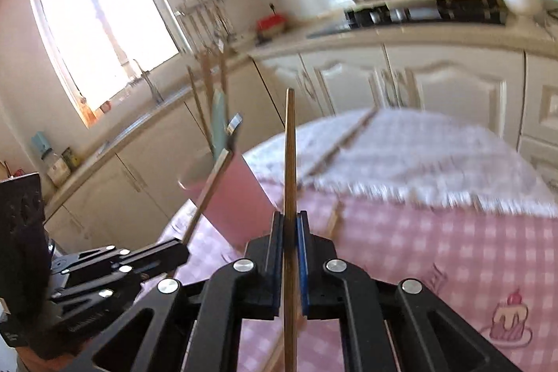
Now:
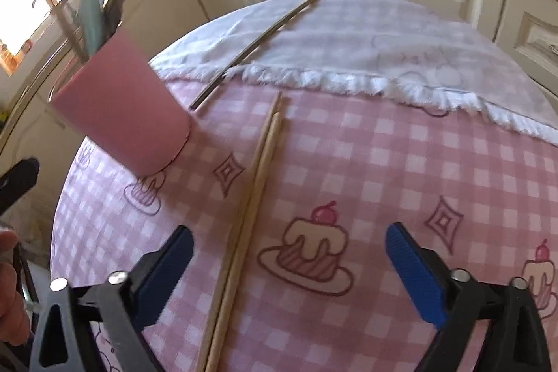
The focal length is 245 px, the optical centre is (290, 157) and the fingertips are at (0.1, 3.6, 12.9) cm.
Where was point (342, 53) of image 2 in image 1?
[382, 168]
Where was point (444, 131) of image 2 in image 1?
[444, 221]
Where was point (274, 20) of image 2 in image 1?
[337, 139]
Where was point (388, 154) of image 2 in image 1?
[403, 238]
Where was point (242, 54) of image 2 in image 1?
[313, 168]
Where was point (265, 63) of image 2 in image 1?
[330, 178]
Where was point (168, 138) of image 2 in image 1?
[262, 224]
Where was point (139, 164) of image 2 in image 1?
[239, 238]
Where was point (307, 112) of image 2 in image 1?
[355, 213]
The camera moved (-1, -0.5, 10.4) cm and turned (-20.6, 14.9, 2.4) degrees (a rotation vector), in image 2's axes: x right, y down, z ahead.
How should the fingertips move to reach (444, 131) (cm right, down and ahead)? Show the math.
Same point in image 1: (444, 221)
Lens distortion: too large to triangulate
Depth by eye: about 14.4 cm
Right of the camera: about 10.7 cm
Down from the camera: about -1.8 cm
Offset = (right, down, depth) - fingertips = (10.7, -1.8, 14.4) - (0.1, 3.6, 12.9) = (10.6, -5.4, 1.5) cm
If I closed now, would that point be between the fingertips? no
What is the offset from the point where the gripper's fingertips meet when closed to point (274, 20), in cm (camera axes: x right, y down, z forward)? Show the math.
Same point in image 1: (337, 139)
Lens distortion: too large to triangulate
Depth by eye: about 26.4 cm
Right of the camera: about -1.9 cm
Down from the camera: about -16.7 cm
Offset = (right, down, depth) - fingertips = (-1.9, -16.7, 26.4) - (0.1, 3.6, 12.9) = (-2.0, -20.3, 13.5) cm
If I closed now, would that point be between the fingertips? no
